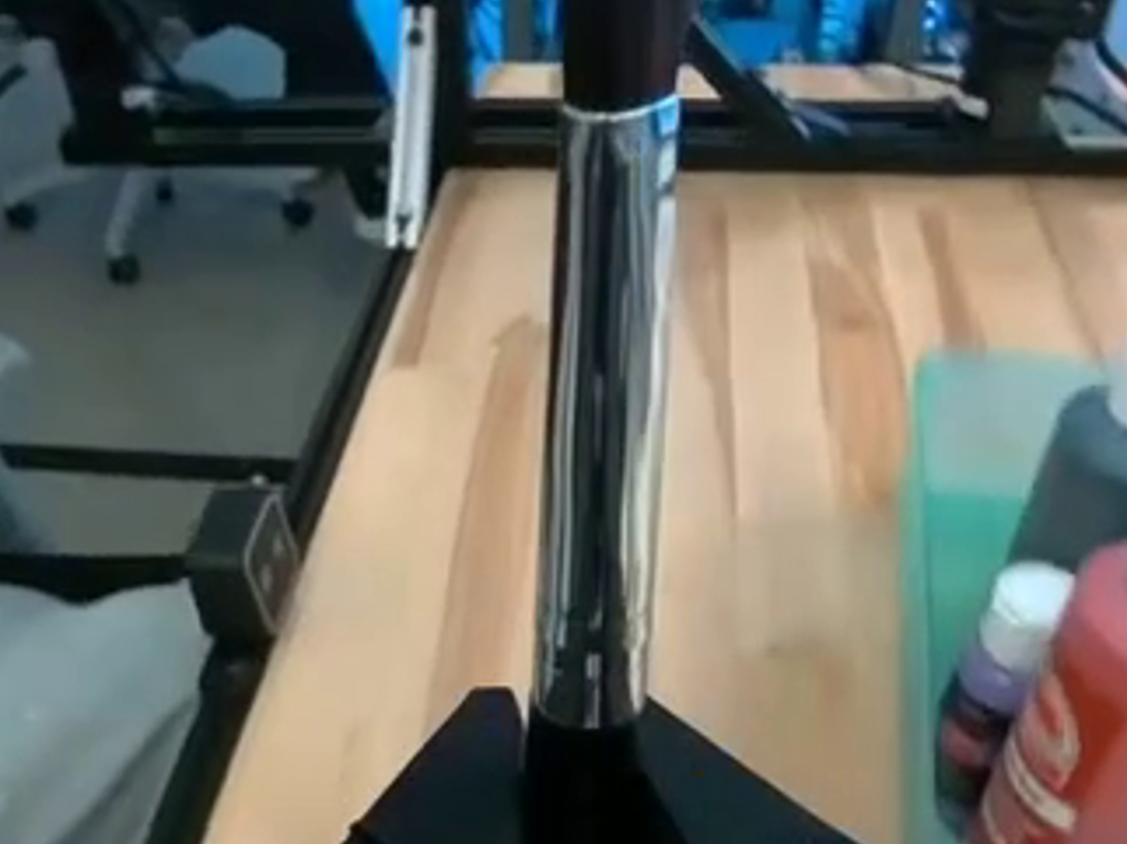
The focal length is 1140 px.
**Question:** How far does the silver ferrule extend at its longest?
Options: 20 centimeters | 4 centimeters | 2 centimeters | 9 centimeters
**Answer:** 4 centimeters

